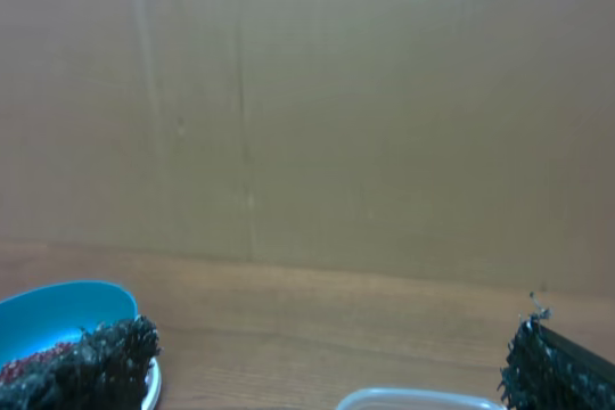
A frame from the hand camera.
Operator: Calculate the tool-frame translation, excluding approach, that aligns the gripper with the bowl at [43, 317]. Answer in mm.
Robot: Left by 312mm; down by 201mm
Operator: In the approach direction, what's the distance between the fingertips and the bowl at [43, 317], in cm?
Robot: 23.0cm
